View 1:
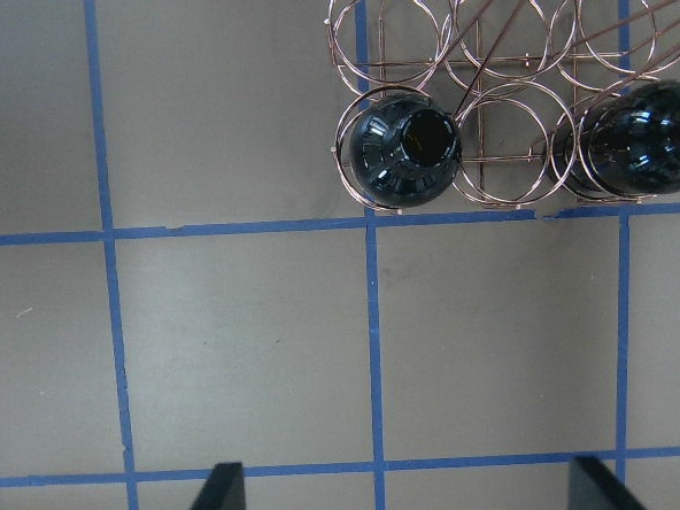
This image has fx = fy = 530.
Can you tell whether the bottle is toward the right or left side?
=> right
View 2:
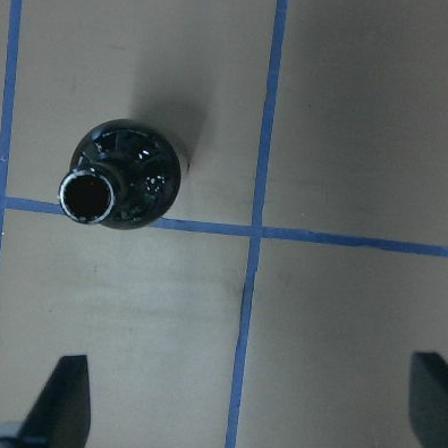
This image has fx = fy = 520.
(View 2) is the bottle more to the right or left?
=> left
